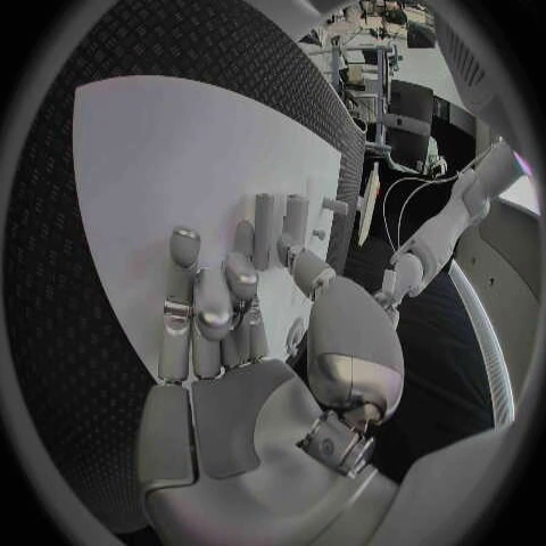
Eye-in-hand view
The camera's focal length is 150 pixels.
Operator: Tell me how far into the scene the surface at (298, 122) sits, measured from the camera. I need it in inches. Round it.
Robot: 6 in.
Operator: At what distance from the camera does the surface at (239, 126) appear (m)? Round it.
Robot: Estimated at 0.10 m.
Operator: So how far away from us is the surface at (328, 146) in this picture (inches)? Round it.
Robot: Looks like 9 in.
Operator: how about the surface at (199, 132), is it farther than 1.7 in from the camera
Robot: Yes.
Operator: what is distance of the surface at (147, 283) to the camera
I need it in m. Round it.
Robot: 0.08 m.
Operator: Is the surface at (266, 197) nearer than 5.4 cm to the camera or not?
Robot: No.
